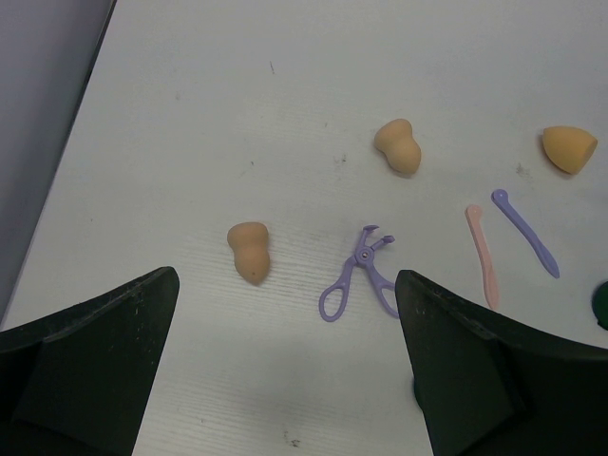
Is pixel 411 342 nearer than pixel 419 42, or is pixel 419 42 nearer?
pixel 411 342

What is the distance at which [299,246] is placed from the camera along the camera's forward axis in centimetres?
36.6

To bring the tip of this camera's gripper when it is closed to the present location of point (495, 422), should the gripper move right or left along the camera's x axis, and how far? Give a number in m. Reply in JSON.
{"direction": "right", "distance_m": 0.046}

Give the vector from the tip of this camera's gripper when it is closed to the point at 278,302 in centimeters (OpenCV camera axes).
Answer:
(-1.4, 4.7, 20.4)

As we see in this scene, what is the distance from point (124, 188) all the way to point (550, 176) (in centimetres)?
44.7

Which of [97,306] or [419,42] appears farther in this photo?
[419,42]

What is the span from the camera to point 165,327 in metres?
0.138

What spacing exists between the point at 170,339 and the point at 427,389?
0.927 feet

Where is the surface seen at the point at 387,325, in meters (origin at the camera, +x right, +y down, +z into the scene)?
(0.083, 0.086, 0.351)

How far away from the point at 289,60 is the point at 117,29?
0.200 meters

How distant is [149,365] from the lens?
12.3 cm

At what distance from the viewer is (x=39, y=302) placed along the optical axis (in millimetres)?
348

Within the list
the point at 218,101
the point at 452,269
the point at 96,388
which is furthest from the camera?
the point at 218,101

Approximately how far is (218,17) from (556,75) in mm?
395

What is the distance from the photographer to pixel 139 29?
419 millimetres

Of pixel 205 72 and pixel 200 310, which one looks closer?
pixel 200 310

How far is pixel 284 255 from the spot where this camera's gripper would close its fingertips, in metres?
0.215

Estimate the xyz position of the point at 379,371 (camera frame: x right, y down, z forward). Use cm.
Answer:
(7.4, 12.6, 34.2)

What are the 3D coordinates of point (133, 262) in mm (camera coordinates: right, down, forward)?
(-161, 27, 359)

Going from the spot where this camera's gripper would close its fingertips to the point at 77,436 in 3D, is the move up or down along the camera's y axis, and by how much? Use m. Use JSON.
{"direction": "down", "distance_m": 0.029}

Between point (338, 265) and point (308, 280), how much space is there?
33mm

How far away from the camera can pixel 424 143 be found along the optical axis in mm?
396

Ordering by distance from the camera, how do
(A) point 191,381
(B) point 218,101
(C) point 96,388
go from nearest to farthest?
(C) point 96,388 < (A) point 191,381 < (B) point 218,101

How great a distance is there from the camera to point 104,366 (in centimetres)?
9.4

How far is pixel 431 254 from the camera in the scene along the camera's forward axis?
369 millimetres

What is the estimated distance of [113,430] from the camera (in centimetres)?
9.9

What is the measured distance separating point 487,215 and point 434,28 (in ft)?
0.758
